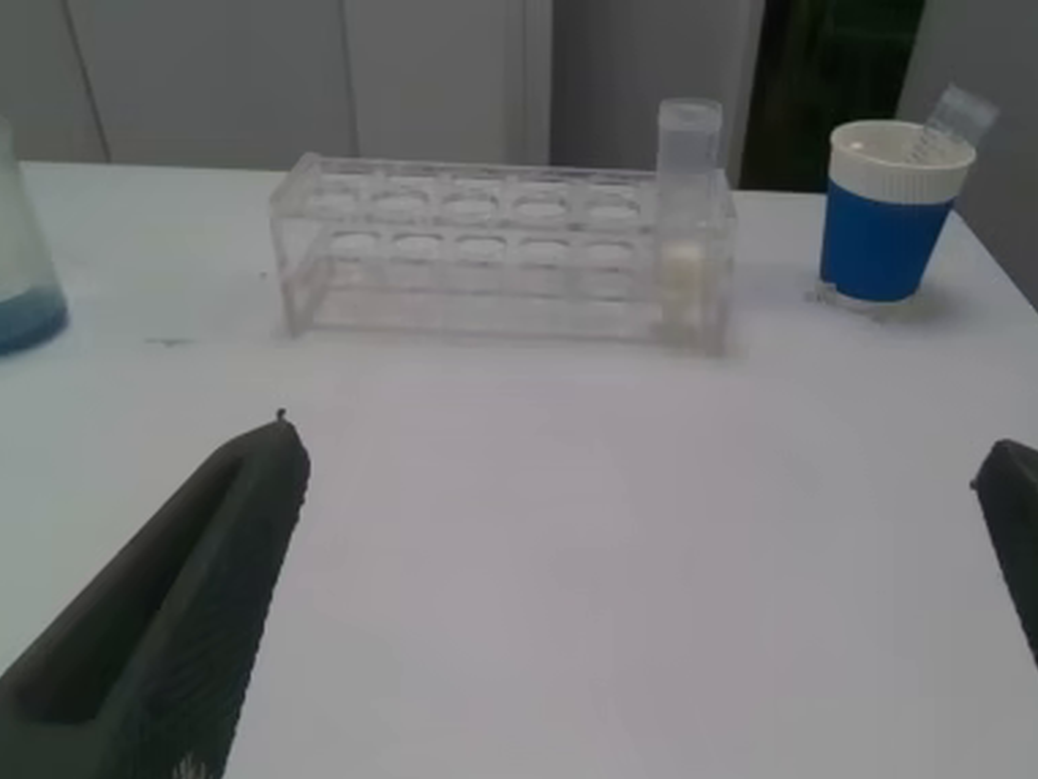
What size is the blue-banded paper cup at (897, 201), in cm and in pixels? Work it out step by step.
True size ≈ 10.1 cm
Edge pixels: (889, 300), (905, 124)
Size in the image = sqrt((905 - 889)^2 + (300 - 124)^2) = 177 px
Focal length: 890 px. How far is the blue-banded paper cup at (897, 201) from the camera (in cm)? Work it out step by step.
Depth = focal length * true size / size in the image = 890 * 10.1 / 177 = 50.8 cm
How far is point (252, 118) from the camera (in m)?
1.339
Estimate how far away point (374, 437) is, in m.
0.410
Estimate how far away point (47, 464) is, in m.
0.390
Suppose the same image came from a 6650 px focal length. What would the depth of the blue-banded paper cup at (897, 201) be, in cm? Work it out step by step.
Depth = focal length * true size / size in the image = 6650 * 10.1 / 177 = 379.5 cm
